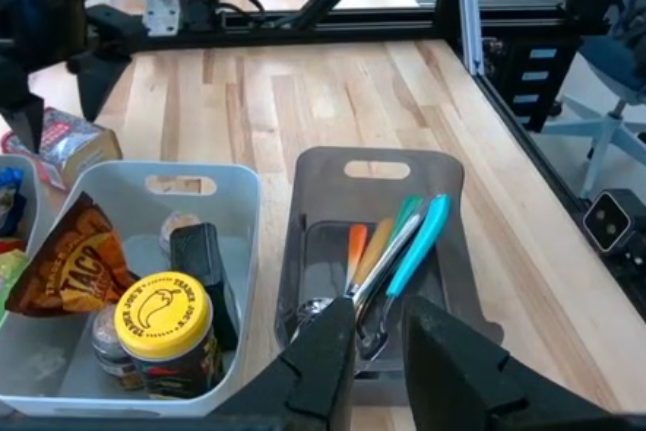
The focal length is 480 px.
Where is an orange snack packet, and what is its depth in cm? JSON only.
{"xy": [76, 279], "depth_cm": 29.7}
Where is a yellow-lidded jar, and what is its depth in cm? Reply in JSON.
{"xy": [164, 307], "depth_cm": 24.7}
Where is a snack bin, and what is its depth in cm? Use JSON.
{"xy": [41, 373], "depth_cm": 29.4}
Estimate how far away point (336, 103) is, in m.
0.585
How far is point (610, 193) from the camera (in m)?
0.413
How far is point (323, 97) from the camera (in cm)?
59.1
